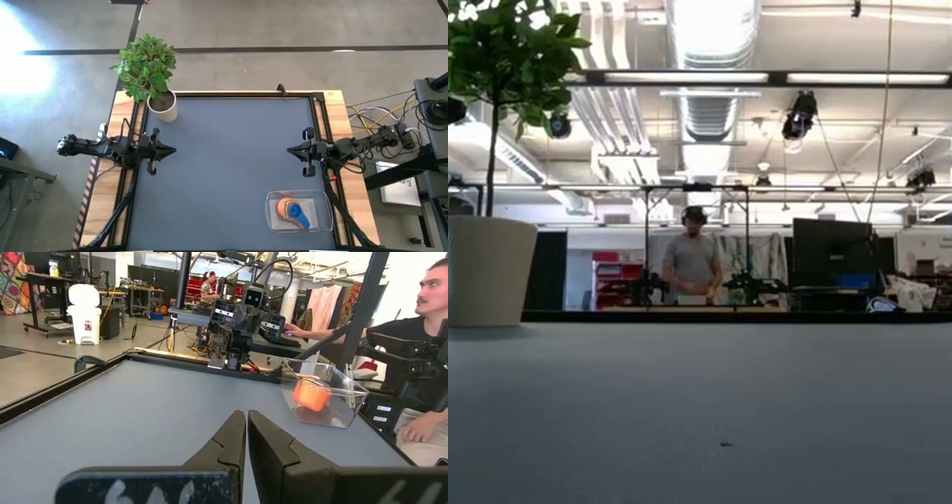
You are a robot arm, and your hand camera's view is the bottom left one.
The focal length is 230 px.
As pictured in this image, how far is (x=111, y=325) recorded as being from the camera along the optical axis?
4212 millimetres

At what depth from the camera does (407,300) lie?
3357 millimetres

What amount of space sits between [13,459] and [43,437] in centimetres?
5.2

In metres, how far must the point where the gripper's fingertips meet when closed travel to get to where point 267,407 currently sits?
0.489

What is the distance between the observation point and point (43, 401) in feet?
1.476

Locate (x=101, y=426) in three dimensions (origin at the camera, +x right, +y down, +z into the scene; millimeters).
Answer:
(-225, 84, 406)

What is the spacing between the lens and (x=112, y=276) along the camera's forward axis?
4904 mm

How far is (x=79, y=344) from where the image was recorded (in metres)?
3.565

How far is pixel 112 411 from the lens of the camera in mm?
459

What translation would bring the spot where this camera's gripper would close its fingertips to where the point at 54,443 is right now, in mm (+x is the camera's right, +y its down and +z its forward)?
(-278, 80, 240)

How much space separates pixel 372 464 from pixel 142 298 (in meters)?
5.943

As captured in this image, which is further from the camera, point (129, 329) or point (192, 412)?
point (129, 329)

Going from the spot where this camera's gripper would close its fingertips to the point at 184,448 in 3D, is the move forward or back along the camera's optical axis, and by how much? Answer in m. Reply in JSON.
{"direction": "forward", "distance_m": 0.274}

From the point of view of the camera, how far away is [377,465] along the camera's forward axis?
41.3 cm

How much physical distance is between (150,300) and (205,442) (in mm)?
5753

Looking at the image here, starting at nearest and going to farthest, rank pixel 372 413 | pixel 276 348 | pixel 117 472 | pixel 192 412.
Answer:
pixel 117 472
pixel 192 412
pixel 372 413
pixel 276 348

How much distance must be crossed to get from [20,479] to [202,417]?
0.978 ft

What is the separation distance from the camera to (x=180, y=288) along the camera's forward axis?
1.176 meters

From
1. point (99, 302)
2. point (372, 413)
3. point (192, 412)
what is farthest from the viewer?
point (99, 302)

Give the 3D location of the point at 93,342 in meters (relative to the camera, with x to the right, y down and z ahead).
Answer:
(-2.176, -0.616, 3.699)

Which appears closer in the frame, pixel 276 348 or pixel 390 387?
pixel 390 387

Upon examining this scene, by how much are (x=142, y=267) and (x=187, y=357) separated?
5248mm

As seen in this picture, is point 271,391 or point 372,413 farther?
point 372,413

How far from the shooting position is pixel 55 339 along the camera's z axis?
363.7 cm

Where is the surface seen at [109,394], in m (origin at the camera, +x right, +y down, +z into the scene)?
(-0.270, 0.035, 0.520)

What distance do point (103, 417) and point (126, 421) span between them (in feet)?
0.155

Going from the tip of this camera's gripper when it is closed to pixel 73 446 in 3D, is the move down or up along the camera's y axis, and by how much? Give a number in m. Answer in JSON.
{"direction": "down", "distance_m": 0.084}
